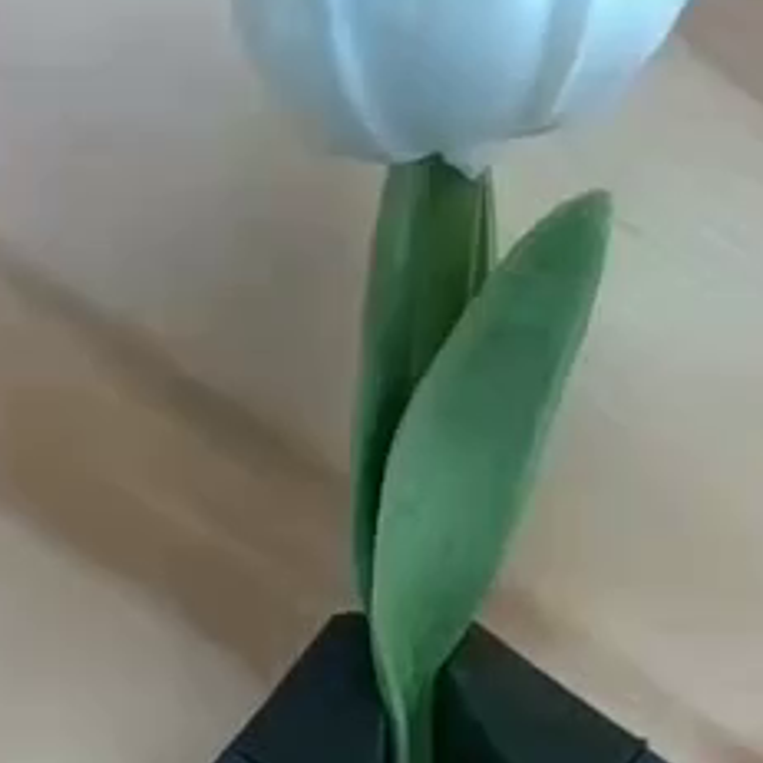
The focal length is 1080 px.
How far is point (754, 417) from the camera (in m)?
0.117
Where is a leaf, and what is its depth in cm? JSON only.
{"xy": [431, 259], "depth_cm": 9.3}
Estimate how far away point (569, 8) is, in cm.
8.0
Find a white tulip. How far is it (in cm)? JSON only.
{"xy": [450, 21], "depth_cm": 7.9}
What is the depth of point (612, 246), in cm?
11.4
